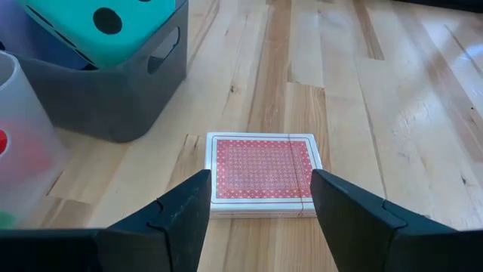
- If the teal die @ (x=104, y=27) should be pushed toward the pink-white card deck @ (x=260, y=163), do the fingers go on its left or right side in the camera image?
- Left
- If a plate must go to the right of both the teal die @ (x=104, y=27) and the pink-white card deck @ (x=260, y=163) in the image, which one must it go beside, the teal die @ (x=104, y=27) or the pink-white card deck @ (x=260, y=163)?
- The pink-white card deck
